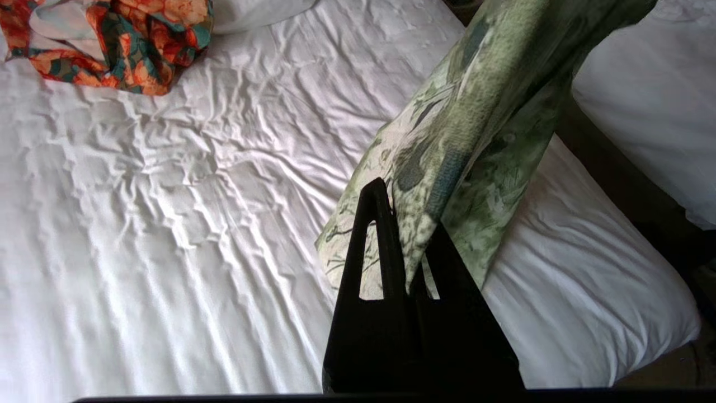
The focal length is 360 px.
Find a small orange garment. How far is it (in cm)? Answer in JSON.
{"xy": [152, 32], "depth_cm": 72.8}
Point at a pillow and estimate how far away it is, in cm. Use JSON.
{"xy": [259, 15], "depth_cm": 85.2}
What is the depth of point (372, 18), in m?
0.913
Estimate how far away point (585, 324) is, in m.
0.617
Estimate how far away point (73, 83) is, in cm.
76.7
